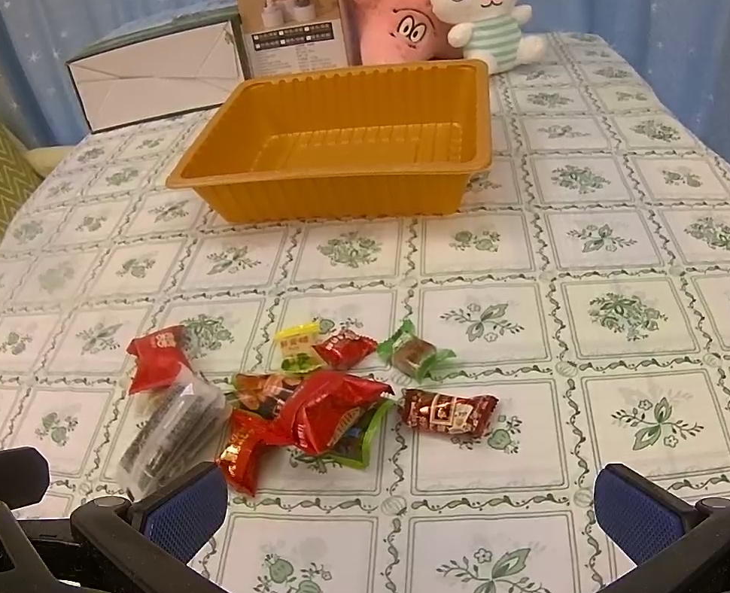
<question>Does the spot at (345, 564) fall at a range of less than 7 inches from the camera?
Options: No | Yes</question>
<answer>No</answer>
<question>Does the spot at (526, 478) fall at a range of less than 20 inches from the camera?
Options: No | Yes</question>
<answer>Yes</answer>
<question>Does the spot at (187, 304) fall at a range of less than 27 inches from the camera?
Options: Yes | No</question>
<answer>Yes</answer>
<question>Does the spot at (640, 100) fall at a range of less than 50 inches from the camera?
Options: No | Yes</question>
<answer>Yes</answer>
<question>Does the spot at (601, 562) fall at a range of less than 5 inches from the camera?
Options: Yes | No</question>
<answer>No</answer>
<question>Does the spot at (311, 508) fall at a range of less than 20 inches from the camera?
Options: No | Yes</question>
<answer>Yes</answer>
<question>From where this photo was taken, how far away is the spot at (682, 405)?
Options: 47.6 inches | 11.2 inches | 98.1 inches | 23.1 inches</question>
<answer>11.2 inches</answer>
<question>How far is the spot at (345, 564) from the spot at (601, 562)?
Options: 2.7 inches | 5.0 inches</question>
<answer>5.0 inches</answer>
